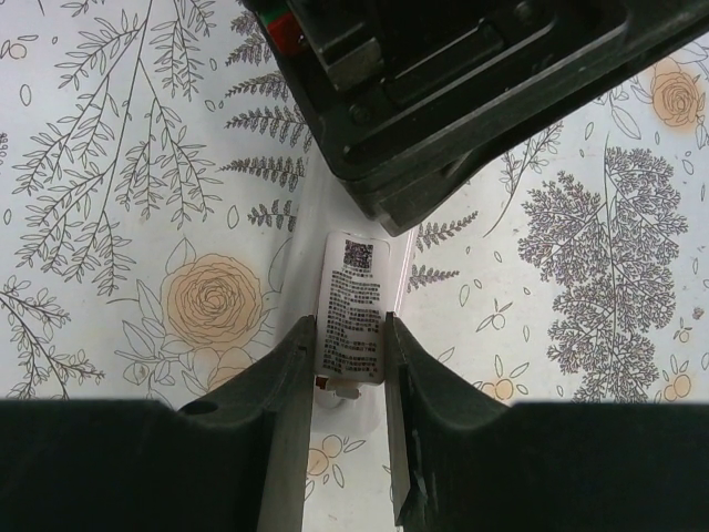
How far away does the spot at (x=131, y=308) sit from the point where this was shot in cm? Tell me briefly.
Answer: About 17.3 centimetres from the camera.
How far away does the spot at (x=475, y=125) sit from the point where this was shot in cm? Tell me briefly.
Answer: About 7.1 centimetres from the camera.
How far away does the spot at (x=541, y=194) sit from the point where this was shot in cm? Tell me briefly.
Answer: About 20.0 centimetres from the camera.
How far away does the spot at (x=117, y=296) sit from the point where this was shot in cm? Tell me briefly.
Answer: About 17.2 centimetres from the camera.
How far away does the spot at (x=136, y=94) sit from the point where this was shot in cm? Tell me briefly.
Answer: About 17.2 centimetres from the camera.
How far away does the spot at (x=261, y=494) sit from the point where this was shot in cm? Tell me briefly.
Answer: About 6.1 centimetres from the camera.
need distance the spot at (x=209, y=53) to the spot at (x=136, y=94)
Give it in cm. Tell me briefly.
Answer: About 3.3 centimetres.
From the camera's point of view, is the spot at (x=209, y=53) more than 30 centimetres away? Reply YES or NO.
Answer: NO.
